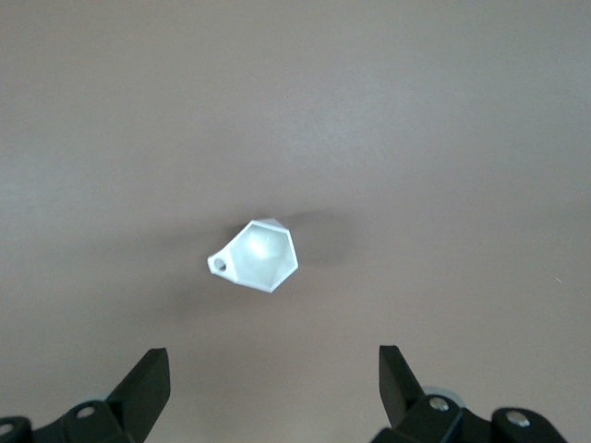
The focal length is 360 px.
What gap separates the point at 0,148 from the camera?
1.625ft

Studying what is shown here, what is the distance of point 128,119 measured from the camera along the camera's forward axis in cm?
48.9

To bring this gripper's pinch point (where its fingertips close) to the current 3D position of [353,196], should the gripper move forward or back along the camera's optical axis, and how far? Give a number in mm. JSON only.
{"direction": "forward", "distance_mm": 342}

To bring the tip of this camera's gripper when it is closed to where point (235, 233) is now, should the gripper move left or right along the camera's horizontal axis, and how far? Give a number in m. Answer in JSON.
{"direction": "left", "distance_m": 0.078}

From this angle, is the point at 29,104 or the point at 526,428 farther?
the point at 29,104

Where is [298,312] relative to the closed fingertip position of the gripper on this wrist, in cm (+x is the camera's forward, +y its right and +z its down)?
(36.8, 1.2, 7.3)

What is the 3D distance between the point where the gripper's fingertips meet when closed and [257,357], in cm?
40.9

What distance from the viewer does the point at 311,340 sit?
0.538 metres

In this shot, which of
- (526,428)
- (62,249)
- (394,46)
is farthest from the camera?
(62,249)

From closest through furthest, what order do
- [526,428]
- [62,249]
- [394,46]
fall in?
[526,428] → [394,46] → [62,249]

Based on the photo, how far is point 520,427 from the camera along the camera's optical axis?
0.299 ft

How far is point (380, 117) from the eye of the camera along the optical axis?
488 mm

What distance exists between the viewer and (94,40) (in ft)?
1.553

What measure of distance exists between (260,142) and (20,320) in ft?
1.479

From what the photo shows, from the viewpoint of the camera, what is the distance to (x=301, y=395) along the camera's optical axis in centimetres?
55.1

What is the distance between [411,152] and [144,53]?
386 mm

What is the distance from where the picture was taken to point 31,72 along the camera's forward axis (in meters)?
0.480

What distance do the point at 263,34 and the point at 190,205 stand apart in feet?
0.827

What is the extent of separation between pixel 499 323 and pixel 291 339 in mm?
313

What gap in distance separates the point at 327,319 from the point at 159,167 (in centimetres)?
32.8

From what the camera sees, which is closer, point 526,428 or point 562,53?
point 526,428

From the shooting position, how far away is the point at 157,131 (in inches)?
19.38

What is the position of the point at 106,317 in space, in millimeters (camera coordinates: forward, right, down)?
(533, -287, 142)

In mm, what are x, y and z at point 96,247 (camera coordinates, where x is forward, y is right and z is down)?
(518, -294, 36)

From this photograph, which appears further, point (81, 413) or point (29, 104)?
point (29, 104)

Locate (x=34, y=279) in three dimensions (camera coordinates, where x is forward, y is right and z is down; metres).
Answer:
(0.525, -0.390, 0.083)

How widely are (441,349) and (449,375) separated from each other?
0.045 meters
